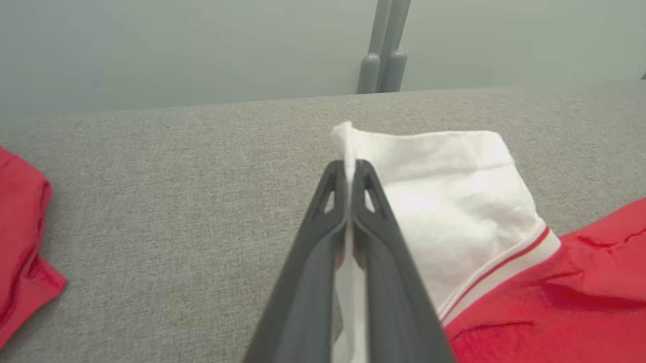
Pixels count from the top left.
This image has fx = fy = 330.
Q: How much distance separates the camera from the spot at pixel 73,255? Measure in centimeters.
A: 18.8 cm
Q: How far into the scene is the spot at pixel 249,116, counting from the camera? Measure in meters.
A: 0.285 m
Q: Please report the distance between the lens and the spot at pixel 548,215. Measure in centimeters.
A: 22.7 cm
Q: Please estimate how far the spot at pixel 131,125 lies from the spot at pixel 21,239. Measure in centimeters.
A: 11.9 cm
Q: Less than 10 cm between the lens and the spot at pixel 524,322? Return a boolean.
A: False
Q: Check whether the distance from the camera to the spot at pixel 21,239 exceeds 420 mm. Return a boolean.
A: False
